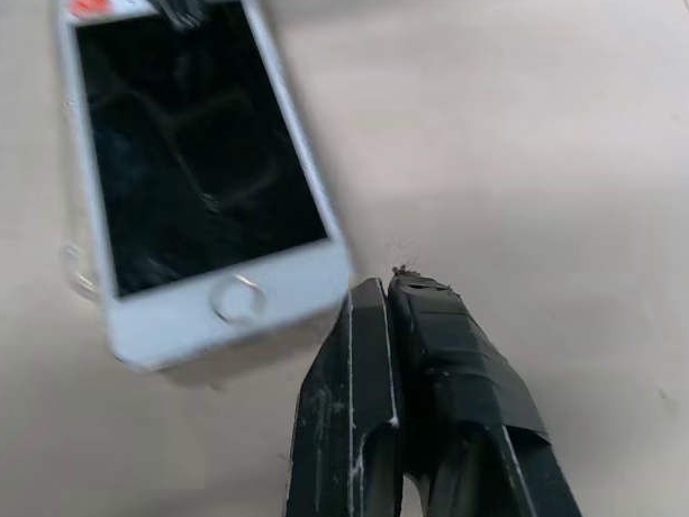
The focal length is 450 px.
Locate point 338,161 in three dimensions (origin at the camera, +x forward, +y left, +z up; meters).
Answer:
(0.129, 0.002, 0.028)

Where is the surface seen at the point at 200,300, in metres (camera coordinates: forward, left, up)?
(0.104, 0.034, -0.010)

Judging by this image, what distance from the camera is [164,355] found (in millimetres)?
99

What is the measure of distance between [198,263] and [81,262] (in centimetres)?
3.2

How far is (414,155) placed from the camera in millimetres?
133

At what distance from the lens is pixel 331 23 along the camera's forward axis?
143 millimetres

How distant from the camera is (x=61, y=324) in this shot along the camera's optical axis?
4.20 inches

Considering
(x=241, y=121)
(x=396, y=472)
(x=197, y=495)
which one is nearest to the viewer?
(x=396, y=472)

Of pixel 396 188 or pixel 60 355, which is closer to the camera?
pixel 60 355

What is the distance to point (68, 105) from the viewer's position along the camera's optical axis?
12.3 cm

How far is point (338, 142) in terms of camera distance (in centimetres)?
13.0

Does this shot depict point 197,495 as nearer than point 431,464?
No

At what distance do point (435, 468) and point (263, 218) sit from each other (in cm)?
7.2

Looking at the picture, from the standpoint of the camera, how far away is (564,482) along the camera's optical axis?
0.179ft

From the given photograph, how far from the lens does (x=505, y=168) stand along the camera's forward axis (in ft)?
0.446

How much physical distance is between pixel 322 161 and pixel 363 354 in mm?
75

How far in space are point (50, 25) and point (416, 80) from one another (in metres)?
0.112

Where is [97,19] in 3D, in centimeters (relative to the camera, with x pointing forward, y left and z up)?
(12.7, 7.2, 7.0)

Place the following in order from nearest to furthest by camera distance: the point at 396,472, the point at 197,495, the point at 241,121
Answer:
the point at 396,472, the point at 197,495, the point at 241,121

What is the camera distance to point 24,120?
0.396 ft

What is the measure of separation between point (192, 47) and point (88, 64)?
0.095 ft

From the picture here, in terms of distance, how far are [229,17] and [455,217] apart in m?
0.090
